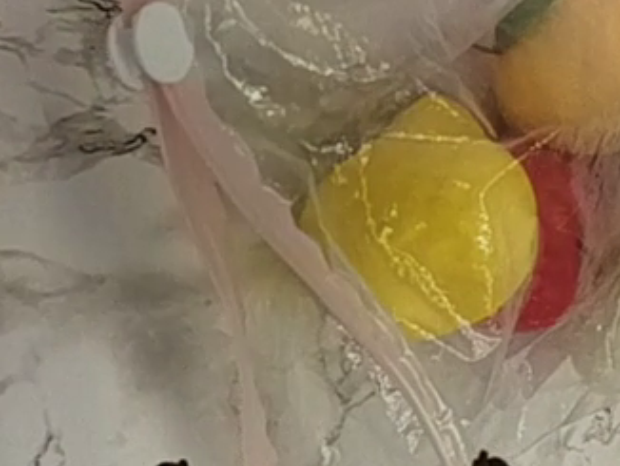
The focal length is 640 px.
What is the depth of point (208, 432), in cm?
18.3
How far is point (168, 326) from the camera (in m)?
0.178
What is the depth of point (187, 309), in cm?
18.4
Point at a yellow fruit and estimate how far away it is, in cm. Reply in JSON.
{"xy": [428, 212], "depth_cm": 17.6}
